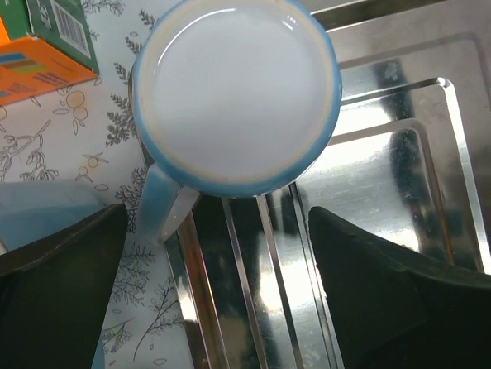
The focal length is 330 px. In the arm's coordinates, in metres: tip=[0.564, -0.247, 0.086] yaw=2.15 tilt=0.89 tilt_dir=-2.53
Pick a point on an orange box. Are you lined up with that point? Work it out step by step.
Orange box: pixel (11, 46)
Spot straight below the gripper: (222, 202)
Error right in the image ≈ -0.094 m
Error up in the image ≈ 0.076 m
Image right, in the arm's axes = (cos(yaw), sin(yaw)) = (cos(2.15), sin(2.15)) = (-0.547, 0.837)
Image up, in the arm's axes = (-sin(yaw), cos(yaw)) = (-0.837, -0.547)
Move = error right × image right + error up × image up = -0.094 × (-0.547, 0.837) + 0.076 × (-0.837, -0.547) = (-0.012, -0.120) m
Goal = tip + move = (0.564, -0.247) + (-0.012, -0.120) = (0.552, -0.367) m
Length of the move = √((-0.012)² + (-0.120)²) = 0.121 m
Lined up (within 0.02 m)? 0.121 ≥ 0.02, so no
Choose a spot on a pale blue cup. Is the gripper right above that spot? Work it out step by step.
Pale blue cup: pixel (239, 92)
Spot straight below the gripper: (222, 202)
Error right in the image ≈ 0.009 m
Error up in the image ≈ 0.047 m
Image right, in the arm's axes = (cos(yaw), sin(yaw)) = (cos(2.15), sin(2.15)) = (-0.547, 0.837)
Image up, in the arm's axes = (-sin(yaw), cos(yaw)) = (-0.837, -0.547)
Move = error right × image right + error up × image up = 0.009 × (-0.547, 0.837) + 0.047 × (-0.837, -0.547) = (-0.044, -0.018) m
Goal = tip + move = (0.564, -0.247) + (-0.044, -0.018) = (0.520, -0.265) m
Length of the move = √((-0.044)² + (-0.018)²) = 0.048 m
Lined up (within 0.02 m)? 0.048 ≥ 0.02, so no
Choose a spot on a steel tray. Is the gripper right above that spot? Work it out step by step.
Steel tray: pixel (392, 178)
Spot straight below the gripper: (222, 202)
Error right in the image ≈ 0.106 m
Error up in the image ≈ 0.016 m
Image right, in the arm's axes = (cos(yaw), sin(yaw)) = (cos(2.15), sin(2.15)) = (-0.547, 0.837)
Image up, in the arm's axes = (-sin(yaw), cos(yaw)) = (-0.837, -0.547)
Move = error right × image right + error up × image up = 0.106 × (-0.547, 0.837) + 0.016 × (-0.837, -0.547) = (-0.071, 0.080) m
Goal = tip + move = (0.564, -0.247) + (-0.071, 0.080) = (0.493, -0.167) m
Length of the move = √((-0.071)² + 0.080²) = 0.107 m
Lined up (within 0.02 m)? 0.107 ≥ 0.02, so no
